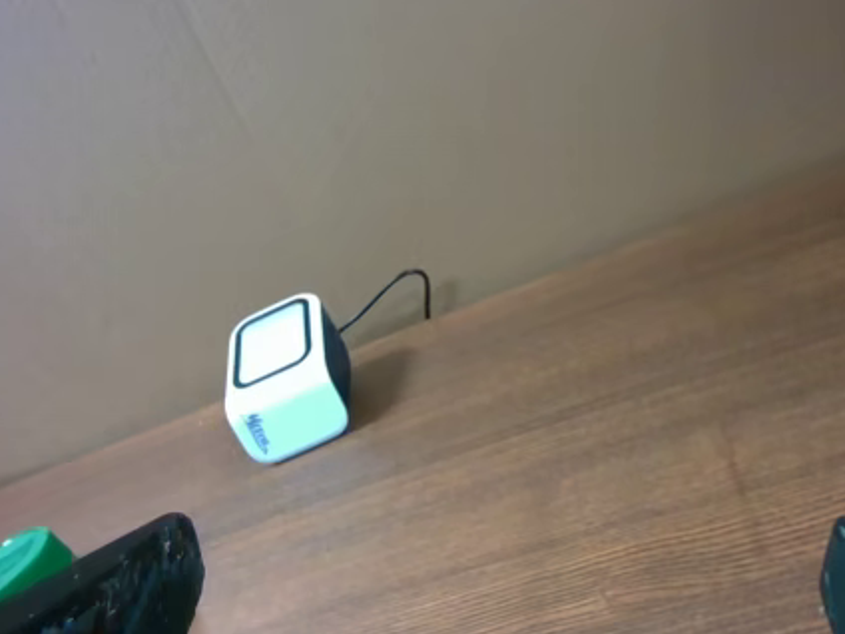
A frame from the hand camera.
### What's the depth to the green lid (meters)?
0.375

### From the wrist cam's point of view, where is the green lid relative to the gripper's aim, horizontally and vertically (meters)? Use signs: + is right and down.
(-0.282, +0.214)

